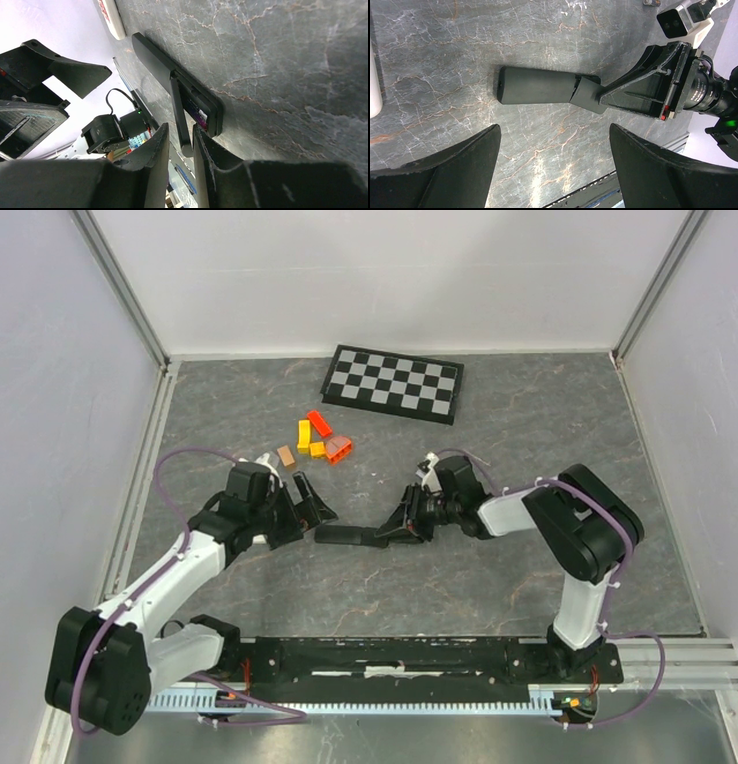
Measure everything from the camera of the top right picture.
### Need depth of the black remote at <537, 85> from the camera. In centimetres, please. Tell me briefly.
That's 20.2 cm.

### Work out how far left or right the black remote at <537, 85> is from the claw. In centimetres, please. Tell me briefly.
Best guess: 1.8 cm to the left.

